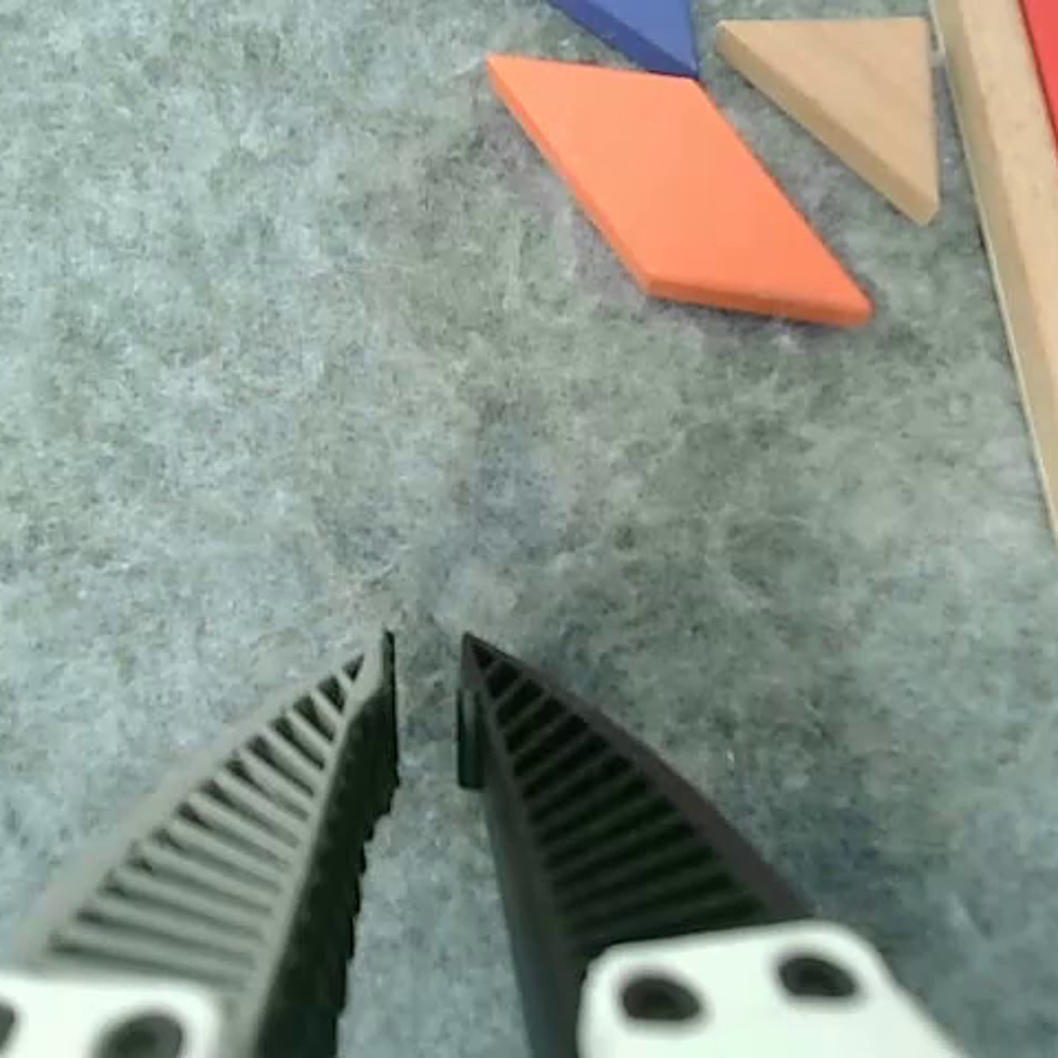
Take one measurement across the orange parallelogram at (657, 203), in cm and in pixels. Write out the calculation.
Real span: about 2.6 cm
Opposite edges: (608, 243), (739, 139)
Apparent span = sqrt((739 - 608)^2 + (243 - 139)^2) = 167 px
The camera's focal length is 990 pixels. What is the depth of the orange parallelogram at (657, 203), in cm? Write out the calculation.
Distance = focal length * real span / apparent span = 990 * 2.6 / 167 = 15.4 cm
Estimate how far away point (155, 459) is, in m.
0.156
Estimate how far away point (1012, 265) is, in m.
0.152
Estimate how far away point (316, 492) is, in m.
0.153
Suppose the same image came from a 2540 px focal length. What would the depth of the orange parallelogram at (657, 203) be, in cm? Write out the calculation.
Distance = focal length * real span / apparent span = 2540 * 2.6 / 167 = 39.5 cm
